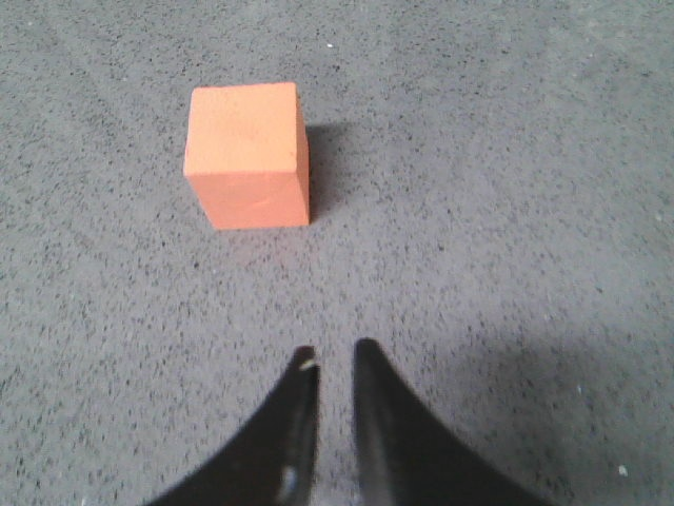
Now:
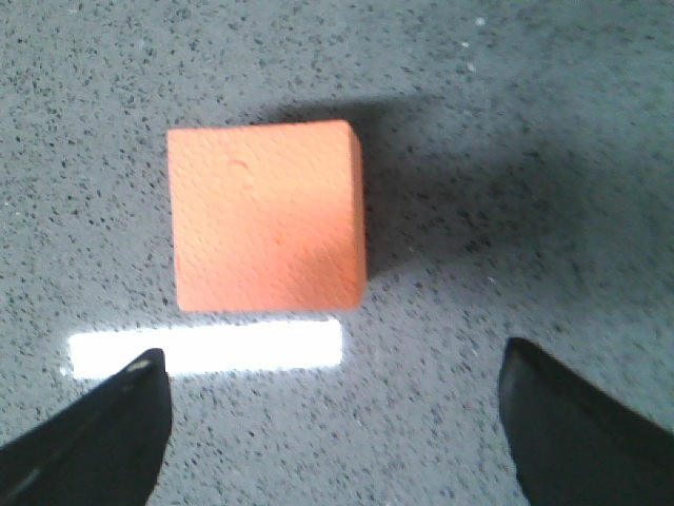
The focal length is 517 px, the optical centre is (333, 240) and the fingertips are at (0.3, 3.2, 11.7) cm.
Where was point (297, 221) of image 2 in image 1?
[262, 128]
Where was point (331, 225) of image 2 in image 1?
[281, 129]
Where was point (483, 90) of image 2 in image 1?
[384, 119]
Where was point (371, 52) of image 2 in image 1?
[316, 102]
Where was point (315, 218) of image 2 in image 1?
[272, 127]
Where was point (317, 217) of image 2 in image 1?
[274, 126]
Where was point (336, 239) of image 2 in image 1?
[283, 136]
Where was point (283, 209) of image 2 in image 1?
[254, 122]
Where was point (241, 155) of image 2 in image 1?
[233, 98]
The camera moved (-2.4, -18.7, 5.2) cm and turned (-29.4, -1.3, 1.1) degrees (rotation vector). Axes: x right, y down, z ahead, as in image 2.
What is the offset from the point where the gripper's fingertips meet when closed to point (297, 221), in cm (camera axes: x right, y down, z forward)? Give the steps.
Same point in image 1: (262, 128)
Lens distortion: small
With the camera's turn undone = (262, 128) rotated by (29.4, 1.3, -1.1) degrees = (248, -216)
Disparity in y = -216 − 221 = -437 px
Pixels from centre = -216 − 240 = -456 px
Depth = (focal length × move down − pixels from centre × move ahead) ÷ disparity = (517 × (-18.7) − (-456) × 5.2) ÷ (-437) = (-9667.9 − (-2371.2)) ÷ (-437) = -7296.7 ÷ (-437) = 16.7 cm
Right of the camera = (x − centre x) × depth ÷ focal length = (297 − 333) × 16.7 ÷ 517 = -1.2 cm
Down from the camera = (y − centre y) × depth ÷ focal length = (221 − 240) × 16.7 ÷ 517 = -0.6 cm
From the fingertips = (right, down, depth) − fingertips = (-1.2, -0.6, 16.7) − (0.3, 3.2, 11.7) = (-1.5, -3.8, 5.0) cm
Is that point where the fingertips would close? no
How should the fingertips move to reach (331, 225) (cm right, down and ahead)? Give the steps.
Same point in image 1: (281, 129)
Lens distortion: small
With the camera's turn undone = (281, 129) rotated by (29.4, 1.3, -1.1) degrees = (273, -215)
Disparity in y = -215 − 225 = -440 px
Pixels from centre = -215 − 240 = -455 px
Depth = (focal length × move down − pixels from centre × move ahead) ÷ disparity = (517 × (-18.7) − (-455) × 5.2) ÷ (-440) = (-9667.9 − (-2366)) ÷ (-440) = -7301.9 ÷ (-440) = 16.6 cm
Right of the camera = (x − centre x) × depth ÷ focal length = (331 − 333) × 16.6 ÷ 517 = -0.1 cm
Down from the camera = (y − centre y) × depth ÷ focal length = (225 − 240) × 16.6 ÷ 517 = -0.5 cm
From the fingertips = (right, down, depth) − fingertips = (-0.1, -0.5, 16.6) − (0.3, 3.2, 11.7) = (-0.4, -3.7, 4.9) cm
Is that point where the fingertips would close? no
